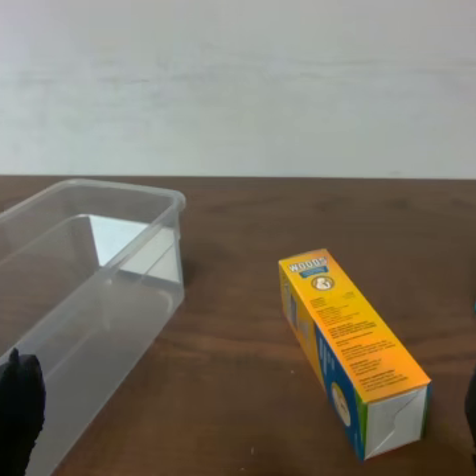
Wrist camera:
If the camera swivels sideways, in which direction, left or right, is the container at (113, 282) lost before it is ever centred?
1) left
2) right
Answer: 2
If the yellow box at (373, 378) were knocked straight sideways toward the closer of the photo's left and right edges, which edge would it head for, right or left?
1) right
2) left
Answer: 1
